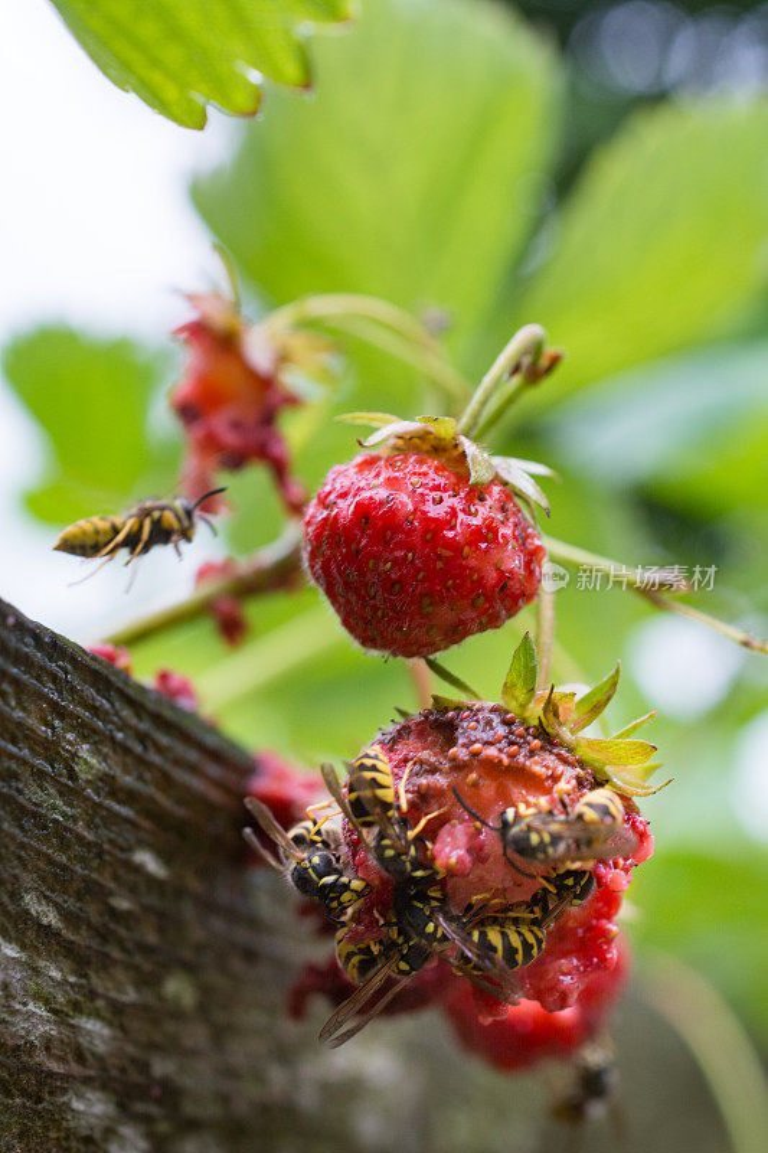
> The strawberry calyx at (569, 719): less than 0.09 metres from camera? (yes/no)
no
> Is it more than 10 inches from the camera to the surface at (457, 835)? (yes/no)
no
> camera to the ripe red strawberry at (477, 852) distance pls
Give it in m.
0.145 metres
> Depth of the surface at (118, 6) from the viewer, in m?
0.152 metres
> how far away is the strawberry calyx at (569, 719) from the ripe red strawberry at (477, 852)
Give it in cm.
1.7 centimetres
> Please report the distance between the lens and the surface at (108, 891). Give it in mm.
160 millimetres
